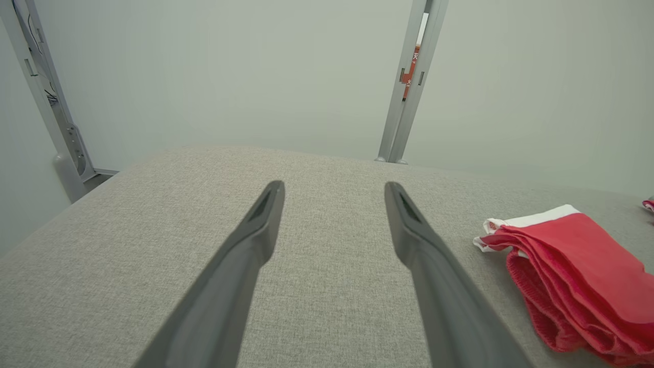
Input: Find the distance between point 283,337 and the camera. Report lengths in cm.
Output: 18.3 cm
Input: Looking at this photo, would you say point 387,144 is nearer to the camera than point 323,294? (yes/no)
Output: no
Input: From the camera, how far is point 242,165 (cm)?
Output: 38.9 cm
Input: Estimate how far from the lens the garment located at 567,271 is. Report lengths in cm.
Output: 18.9 cm
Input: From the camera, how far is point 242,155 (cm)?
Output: 42.8 cm
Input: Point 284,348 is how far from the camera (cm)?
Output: 17.7 cm
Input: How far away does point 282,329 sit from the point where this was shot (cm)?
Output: 18.7 cm
